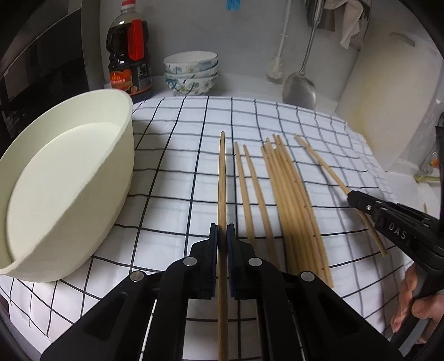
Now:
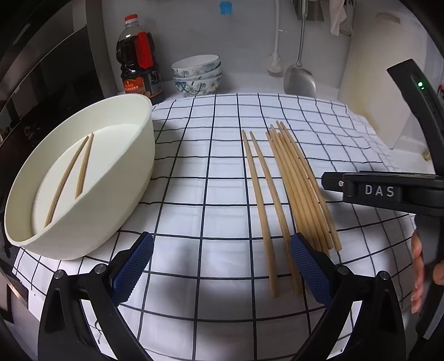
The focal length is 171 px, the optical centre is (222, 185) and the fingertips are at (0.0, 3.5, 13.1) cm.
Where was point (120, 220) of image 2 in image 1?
[95, 244]
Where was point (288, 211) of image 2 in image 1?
[281, 246]
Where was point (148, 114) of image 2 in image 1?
[129, 117]
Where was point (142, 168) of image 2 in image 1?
[119, 184]
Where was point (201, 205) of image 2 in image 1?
[183, 235]
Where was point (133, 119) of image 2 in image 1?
[113, 119]
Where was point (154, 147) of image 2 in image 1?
[133, 157]
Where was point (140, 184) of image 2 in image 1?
[116, 202]
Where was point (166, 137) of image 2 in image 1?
[148, 142]
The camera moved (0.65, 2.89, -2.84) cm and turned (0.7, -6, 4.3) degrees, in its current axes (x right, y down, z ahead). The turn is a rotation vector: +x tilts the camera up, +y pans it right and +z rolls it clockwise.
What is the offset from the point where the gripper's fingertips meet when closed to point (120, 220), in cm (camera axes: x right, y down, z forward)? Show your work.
Match in image 1: (95, 244)
Lens distortion: too large to triangulate
Estimated depth ≈ 14.7 cm
Right of the camera ≈ -10.3 cm
Down from the camera ≈ 3.5 cm
Offset = (right, down, depth) − fingertips = (-10.3, 3.5, 14.7) − (0.0, 3.5, 13.1) = (-10.3, 0.0, 1.6) cm
Between the fingers? no
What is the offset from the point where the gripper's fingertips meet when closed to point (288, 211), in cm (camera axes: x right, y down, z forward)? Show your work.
Match in image 1: (281, 246)
Lens distortion: too large to triangulate
Estimated depth ≈ 17.4 cm
Right of the camera ≈ 7.2 cm
Down from the camera ≈ 2.7 cm
Offset = (right, down, depth) − fingertips = (7.2, 2.7, 17.4) − (0.0, 3.5, 13.1) = (7.2, -0.8, 4.3) cm
Between the fingers? no
